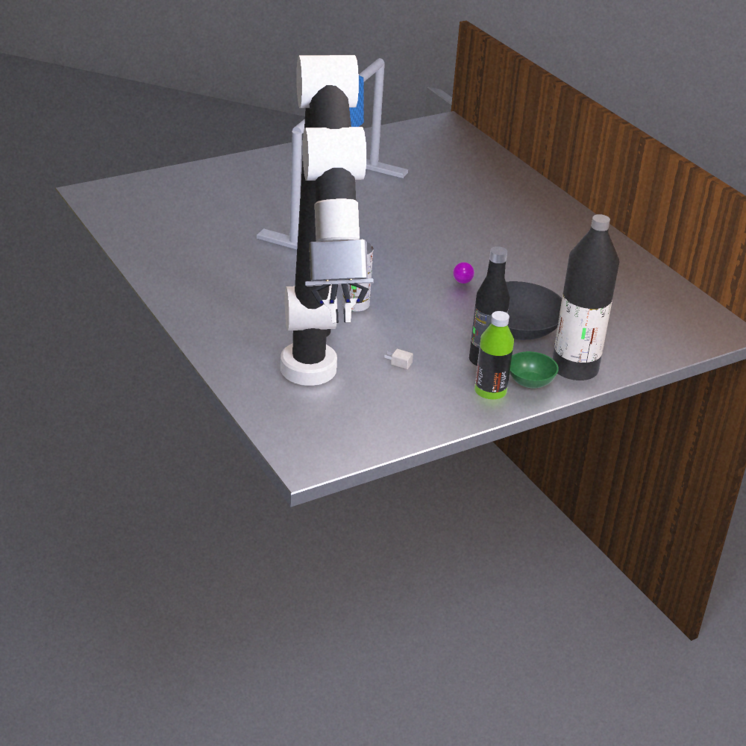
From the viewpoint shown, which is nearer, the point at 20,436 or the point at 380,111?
the point at 380,111

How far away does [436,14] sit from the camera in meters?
4.826

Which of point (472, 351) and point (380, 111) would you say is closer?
point (472, 351)

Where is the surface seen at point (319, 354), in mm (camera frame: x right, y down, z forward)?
(-95, -32, 2363)

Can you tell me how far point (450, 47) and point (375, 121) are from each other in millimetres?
1988

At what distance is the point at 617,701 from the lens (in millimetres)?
2891

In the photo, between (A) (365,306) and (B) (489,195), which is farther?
(B) (489,195)

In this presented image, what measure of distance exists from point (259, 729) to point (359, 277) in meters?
1.239

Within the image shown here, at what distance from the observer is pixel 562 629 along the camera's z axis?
120.31 inches

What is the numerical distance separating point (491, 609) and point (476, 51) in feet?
4.363

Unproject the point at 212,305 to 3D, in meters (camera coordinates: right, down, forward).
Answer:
(-0.308, -0.130, 2.569)

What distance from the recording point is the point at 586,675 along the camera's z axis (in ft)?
9.670

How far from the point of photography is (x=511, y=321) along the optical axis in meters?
2.574

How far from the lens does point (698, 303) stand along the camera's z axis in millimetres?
2678

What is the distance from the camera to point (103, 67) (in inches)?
214.38

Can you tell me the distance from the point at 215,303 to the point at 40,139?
265.2 cm

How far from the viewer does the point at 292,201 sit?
270.4 centimetres

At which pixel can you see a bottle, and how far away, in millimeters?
(494, 358), 2319 millimeters
